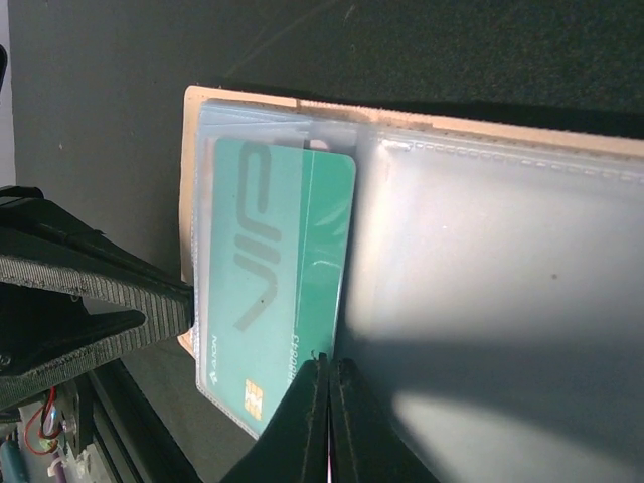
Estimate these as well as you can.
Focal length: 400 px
<question>The point at (535, 91) or the point at (275, 89): which one is farther away from the camera?</question>
<answer>The point at (275, 89)</answer>
<question>From where this photo was taken, how far away is the point at (272, 271)?</question>
<answer>Around 10.9cm</answer>
<question>Order the point at (550, 192) and the point at (314, 237) by distance to the camera: which is closest?</question>
<answer>The point at (550, 192)</answer>
<question>What depth would a depth sensor at the camera report for the point at (436, 104)?</question>
<answer>Around 8.0cm</answer>
